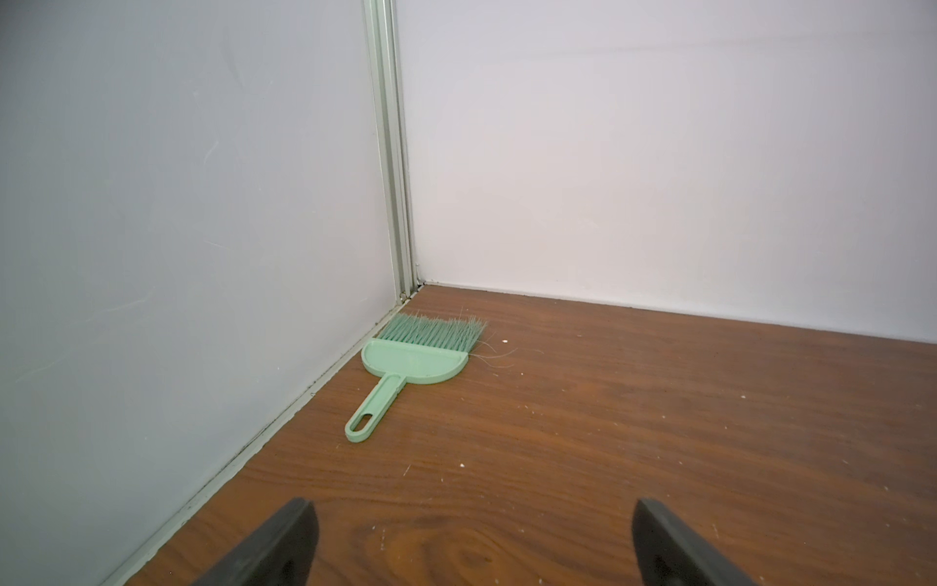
Which way should I jog the tool to line it up with the mint-green hand brush, left or right?
(A) left
(B) right
-> A
How far ahead along the tool axis is the mint-green hand brush from the TCP?
(A) 263 mm
(B) 128 mm
-> A
